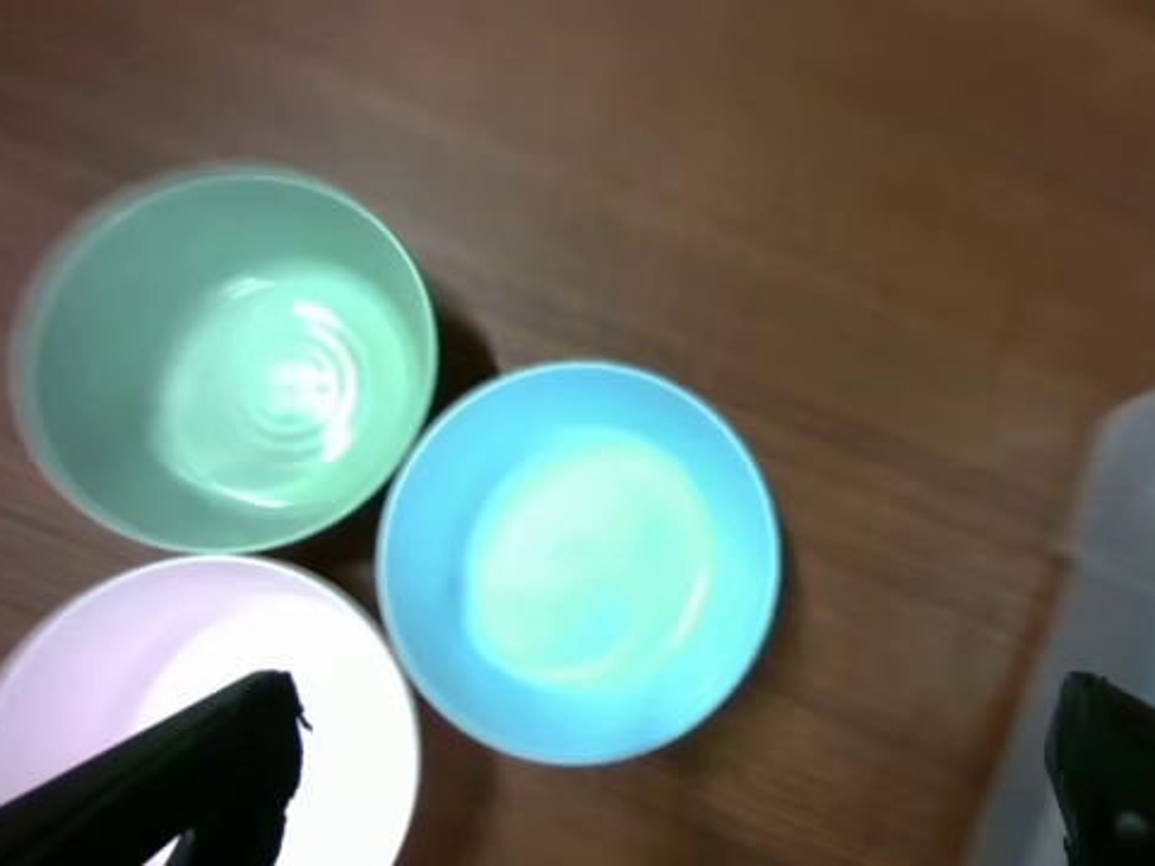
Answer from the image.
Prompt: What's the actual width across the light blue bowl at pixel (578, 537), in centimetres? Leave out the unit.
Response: 12.1

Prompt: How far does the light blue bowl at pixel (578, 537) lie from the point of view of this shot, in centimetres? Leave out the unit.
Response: 28.1

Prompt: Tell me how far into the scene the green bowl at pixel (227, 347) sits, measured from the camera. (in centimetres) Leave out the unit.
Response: 28.0

